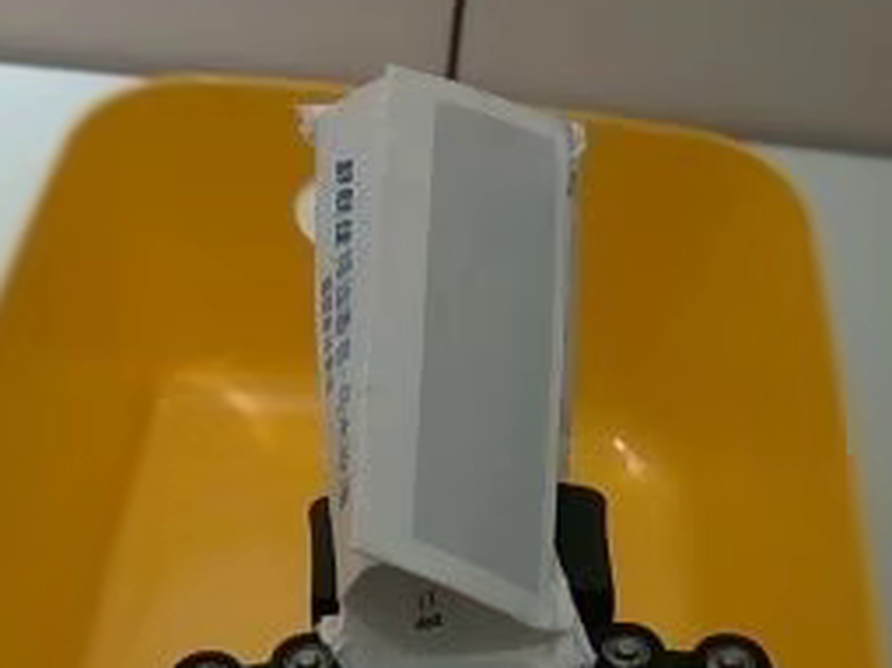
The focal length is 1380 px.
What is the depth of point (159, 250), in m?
0.41
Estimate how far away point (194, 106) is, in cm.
37.6
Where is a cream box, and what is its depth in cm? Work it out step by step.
Location: (449, 351)
Endpoints: (322, 433), (563, 426)
Size in the image = √((563 − 322)² + (433 − 426)²) = 241 px
Actual size ≈ 2.6 cm
Depth = focal length × actual size / size in the image = 1380 × 2.6 / 241 = 14.9 cm
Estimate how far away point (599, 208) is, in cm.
39.4
